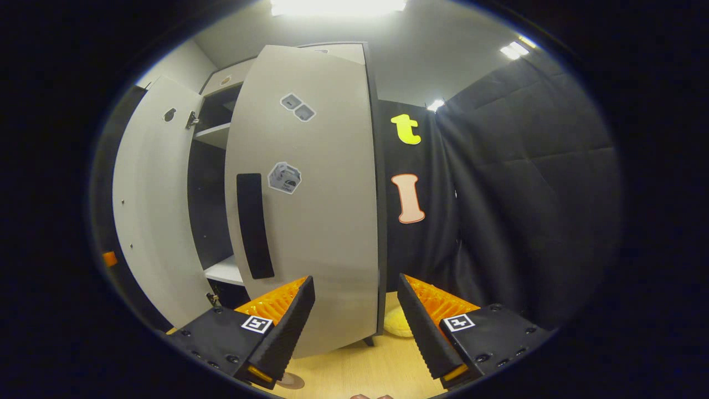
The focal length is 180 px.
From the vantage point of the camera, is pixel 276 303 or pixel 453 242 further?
pixel 453 242

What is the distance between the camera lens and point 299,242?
27.5 centimetres

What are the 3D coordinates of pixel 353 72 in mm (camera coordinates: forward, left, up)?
(289, 3, 327)

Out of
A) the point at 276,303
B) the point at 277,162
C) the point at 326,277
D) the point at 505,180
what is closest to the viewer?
the point at 276,303

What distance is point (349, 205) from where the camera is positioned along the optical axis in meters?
0.302

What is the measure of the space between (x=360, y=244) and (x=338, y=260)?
5.2 cm

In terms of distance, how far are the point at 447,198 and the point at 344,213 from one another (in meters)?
0.935

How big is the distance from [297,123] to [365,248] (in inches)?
10.95

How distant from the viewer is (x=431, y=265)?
0.950 metres

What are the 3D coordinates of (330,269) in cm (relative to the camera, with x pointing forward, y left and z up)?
(29.7, 4.4, -13.5)

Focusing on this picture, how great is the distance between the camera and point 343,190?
296 millimetres

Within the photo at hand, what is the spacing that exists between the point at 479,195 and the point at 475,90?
750 millimetres

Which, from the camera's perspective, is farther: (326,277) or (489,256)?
(489,256)

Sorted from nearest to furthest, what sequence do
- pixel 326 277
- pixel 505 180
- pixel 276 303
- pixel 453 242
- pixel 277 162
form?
1. pixel 276 303
2. pixel 277 162
3. pixel 326 277
4. pixel 505 180
5. pixel 453 242

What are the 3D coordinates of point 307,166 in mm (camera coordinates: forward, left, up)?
(272, 77, 68)

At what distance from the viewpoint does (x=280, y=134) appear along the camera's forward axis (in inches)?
9.82

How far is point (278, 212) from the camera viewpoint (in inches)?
10.23

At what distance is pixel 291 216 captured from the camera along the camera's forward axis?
0.268 meters

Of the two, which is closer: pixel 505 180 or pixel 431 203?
pixel 505 180

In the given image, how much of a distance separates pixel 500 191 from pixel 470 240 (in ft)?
1.249

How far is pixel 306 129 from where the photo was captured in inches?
10.45

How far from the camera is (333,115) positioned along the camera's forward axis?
0.280 m

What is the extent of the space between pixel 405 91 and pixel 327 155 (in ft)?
4.610
